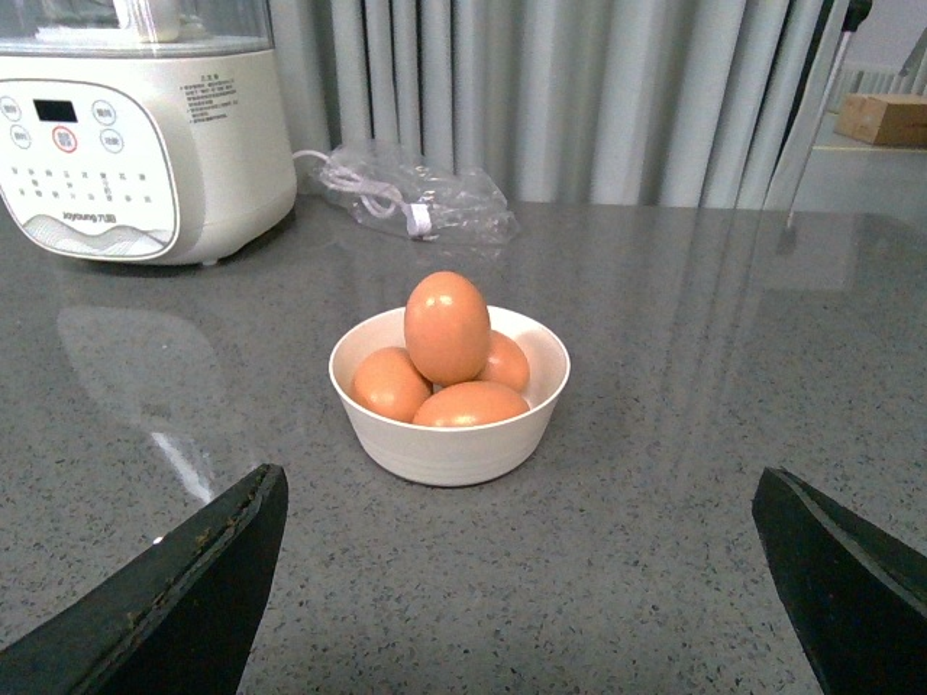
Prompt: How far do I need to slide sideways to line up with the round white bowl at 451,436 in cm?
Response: Left by 1.4 cm.

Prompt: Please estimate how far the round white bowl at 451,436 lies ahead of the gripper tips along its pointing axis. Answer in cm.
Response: 11.6 cm.

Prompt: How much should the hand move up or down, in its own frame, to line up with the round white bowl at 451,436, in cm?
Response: Down by 8.1 cm.

